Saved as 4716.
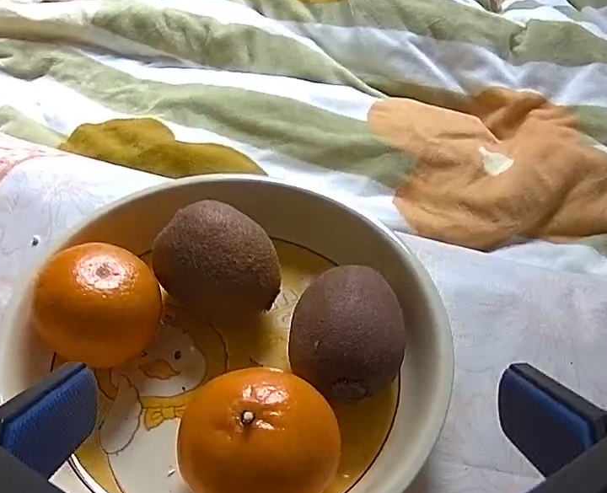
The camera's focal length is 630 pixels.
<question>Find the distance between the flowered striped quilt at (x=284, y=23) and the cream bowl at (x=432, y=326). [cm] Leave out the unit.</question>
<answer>64.5</answer>
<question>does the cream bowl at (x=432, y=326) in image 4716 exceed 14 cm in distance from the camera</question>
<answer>Yes</answer>
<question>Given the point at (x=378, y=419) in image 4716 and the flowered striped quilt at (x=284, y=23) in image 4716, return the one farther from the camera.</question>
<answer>flowered striped quilt at (x=284, y=23) in image 4716</answer>
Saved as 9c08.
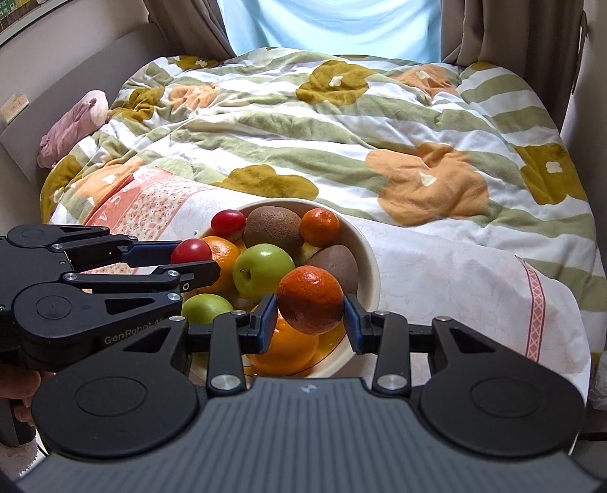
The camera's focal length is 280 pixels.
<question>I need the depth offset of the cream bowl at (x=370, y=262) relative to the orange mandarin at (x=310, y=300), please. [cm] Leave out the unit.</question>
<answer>11.0</answer>
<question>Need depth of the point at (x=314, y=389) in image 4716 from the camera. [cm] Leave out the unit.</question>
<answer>23.6</answer>
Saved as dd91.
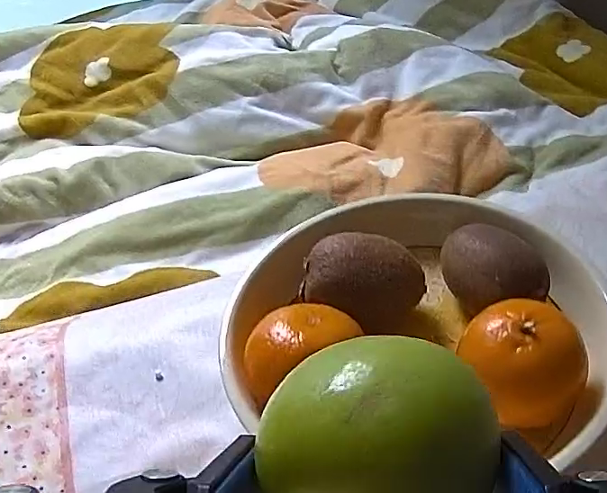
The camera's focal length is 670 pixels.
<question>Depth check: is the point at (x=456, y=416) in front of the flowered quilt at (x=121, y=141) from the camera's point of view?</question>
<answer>Yes</answer>
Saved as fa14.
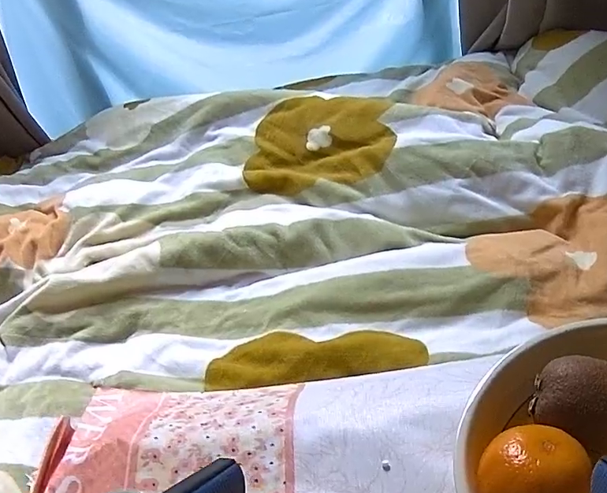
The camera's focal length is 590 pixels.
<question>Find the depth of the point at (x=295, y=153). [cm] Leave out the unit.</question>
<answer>97.4</answer>
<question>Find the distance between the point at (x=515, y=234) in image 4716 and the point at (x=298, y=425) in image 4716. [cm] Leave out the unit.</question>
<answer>43.8</answer>
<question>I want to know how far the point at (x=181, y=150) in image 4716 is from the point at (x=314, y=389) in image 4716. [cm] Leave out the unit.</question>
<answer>46.8</answer>
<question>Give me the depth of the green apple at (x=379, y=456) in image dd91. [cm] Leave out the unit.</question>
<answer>12.2</answer>
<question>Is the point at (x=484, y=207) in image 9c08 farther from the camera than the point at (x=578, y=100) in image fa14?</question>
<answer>No</answer>
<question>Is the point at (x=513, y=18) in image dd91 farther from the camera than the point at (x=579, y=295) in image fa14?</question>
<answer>Yes</answer>
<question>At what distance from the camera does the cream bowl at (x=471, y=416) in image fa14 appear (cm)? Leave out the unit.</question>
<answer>29.9</answer>
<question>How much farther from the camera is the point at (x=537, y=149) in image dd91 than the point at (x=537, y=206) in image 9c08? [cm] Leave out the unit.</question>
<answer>30.0</answer>
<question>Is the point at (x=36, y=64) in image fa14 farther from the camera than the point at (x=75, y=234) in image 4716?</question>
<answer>Yes</answer>
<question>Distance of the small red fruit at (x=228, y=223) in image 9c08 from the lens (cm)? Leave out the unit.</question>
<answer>27.7</answer>
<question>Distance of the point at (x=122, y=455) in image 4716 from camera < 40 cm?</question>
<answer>Yes</answer>
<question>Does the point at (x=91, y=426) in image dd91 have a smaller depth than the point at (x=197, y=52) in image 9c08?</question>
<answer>Yes</answer>
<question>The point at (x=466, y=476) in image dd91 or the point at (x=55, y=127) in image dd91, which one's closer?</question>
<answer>point at (x=466, y=476) in image dd91</answer>
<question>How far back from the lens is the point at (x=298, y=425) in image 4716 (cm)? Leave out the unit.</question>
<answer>21.8</answer>
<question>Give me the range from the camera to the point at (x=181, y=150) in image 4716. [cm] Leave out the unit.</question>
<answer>65.7</answer>
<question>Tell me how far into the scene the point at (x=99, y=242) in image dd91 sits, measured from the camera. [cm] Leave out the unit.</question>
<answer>72.7</answer>
